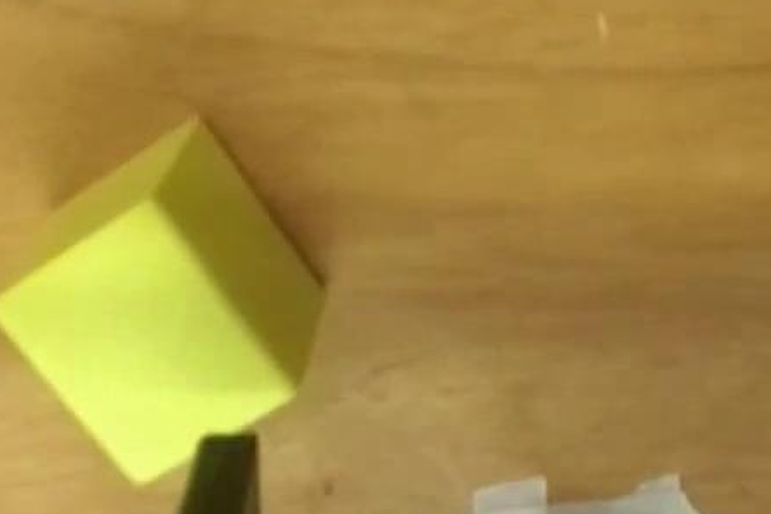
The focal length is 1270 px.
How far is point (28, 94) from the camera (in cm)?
18.3
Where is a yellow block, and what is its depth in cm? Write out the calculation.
Location: (155, 308)
Endpoints: (53, 389), (279, 228)
Size in pixels = sqrt((279 - 53)^2 + (389 - 228)^2) = 277 px
True size ≈ 4.0 cm
Depth = focal length * true size / size in pixels = 1270 * 4.0 / 277 = 18.3 cm
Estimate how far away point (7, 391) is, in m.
0.203
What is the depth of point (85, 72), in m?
0.182
